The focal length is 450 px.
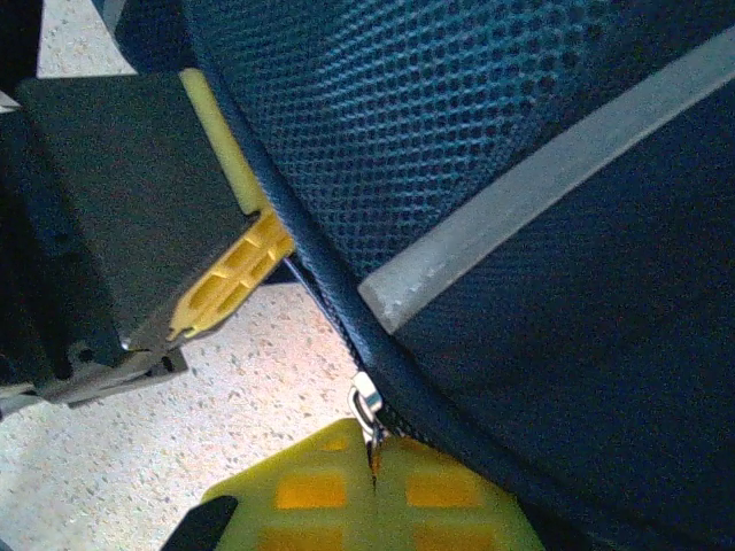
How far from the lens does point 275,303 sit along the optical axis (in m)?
0.192

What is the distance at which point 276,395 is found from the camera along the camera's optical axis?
195 millimetres

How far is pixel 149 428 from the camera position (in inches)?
9.28

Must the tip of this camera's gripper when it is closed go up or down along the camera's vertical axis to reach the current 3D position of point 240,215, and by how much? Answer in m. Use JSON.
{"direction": "up", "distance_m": 0.048}

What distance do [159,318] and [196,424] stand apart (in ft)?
0.496

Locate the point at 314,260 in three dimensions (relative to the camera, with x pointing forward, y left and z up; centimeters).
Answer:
(7.9, 1.0, 0.4)

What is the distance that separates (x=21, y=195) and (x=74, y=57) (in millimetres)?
211

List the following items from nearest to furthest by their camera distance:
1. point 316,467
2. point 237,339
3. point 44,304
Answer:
1. point 316,467
2. point 44,304
3. point 237,339

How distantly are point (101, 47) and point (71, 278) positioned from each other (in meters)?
0.205

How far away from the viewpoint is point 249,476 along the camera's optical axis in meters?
0.069

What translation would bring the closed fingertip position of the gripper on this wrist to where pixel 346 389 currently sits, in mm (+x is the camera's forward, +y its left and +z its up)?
(86, 11, -9)

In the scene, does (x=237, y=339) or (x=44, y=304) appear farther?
(x=237, y=339)

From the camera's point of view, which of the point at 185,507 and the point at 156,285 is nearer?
the point at 156,285

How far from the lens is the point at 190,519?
5.8 centimetres

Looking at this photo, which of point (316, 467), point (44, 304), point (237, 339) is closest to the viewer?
point (316, 467)

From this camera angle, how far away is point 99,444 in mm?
257

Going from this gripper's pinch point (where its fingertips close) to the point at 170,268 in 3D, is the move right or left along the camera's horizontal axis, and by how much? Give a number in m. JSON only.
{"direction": "left", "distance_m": 0.040}

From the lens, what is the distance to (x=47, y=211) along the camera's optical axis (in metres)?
0.091

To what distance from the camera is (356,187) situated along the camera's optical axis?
77mm

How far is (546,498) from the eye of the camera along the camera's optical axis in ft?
0.202

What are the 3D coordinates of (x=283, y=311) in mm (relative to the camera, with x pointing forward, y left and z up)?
(191, 36, -13)

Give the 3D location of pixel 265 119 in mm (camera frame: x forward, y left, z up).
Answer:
(83, 19, 30)

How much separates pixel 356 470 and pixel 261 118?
0.064 meters

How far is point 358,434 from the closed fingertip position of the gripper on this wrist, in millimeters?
12

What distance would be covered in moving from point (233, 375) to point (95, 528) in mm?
155

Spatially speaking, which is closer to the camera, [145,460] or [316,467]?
[316,467]

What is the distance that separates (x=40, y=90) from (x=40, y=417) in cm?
27.6
